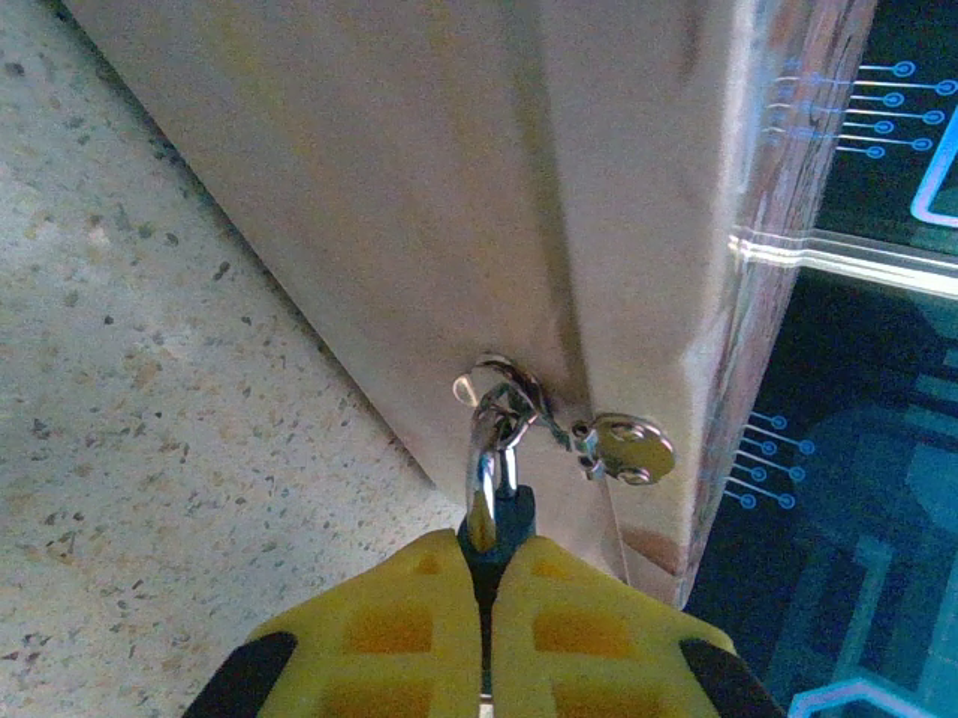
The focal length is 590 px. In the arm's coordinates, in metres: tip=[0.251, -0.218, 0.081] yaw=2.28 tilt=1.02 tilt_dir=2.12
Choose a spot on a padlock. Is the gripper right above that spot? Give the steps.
Padlock: pixel (503, 521)
Going straight down, the gripper lands at: (209, 417)
Gap right in the picture: about 0.002 m
Gap up in the picture: about 0.011 m, ignoring height (the point only appears below the landing spot because of the viewpoint)
Picture right, in the arm's axes = (cos(yaw), sin(yaw)) = (cos(2.28), sin(2.28)) = (-0.651, 0.759)
Picture up, in the arm's axes = (-sin(yaw), cos(yaw)) = (-0.759, -0.651)
Move = gap right * picture right + gap up * picture up = 0.002 * (-0.651, 0.759) + 0.011 * (-0.759, -0.651) = (-0.010, -0.006) m
Target = tip + move = (0.251, -0.218) + (-0.010, -0.006) = (0.241, -0.224) m
Distance to move = sqrt((-0.010)^2 + (-0.006)^2) = 0.012 m
Lined up (within 0.02 m)? 0.012 < 0.02, so yes
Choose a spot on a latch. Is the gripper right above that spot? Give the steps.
Latch: pixel (629, 446)
Going straight down, the gripper lands at: (209, 417)
Gap right in the picture: about 0.017 m
Gap up in the picture: about 0.021 m, ignoring height (the point only appears below the landing spot because of the viewpoint)
Picture right, in the arm's axes = (cos(yaw), sin(yaw)) = (cos(2.28), sin(2.28)) = (-0.651, 0.759)
Picture up, in the arm's axes = (-sin(yaw), cos(yaw)) = (-0.759, -0.651)
Move = gap right * picture right + gap up * picture up = 0.017 * (-0.651, 0.759) + 0.021 * (-0.759, -0.651) = (-0.027, -0.001) m
Target = tip + move = (0.251, -0.218) + (-0.027, -0.001) = (0.224, -0.219) m
Distance to move = sqrt((-0.027)^2 + (-0.001)^2) = 0.027 m
Lined up (within 0.02 m)? 0.027 >= 0.02, so no
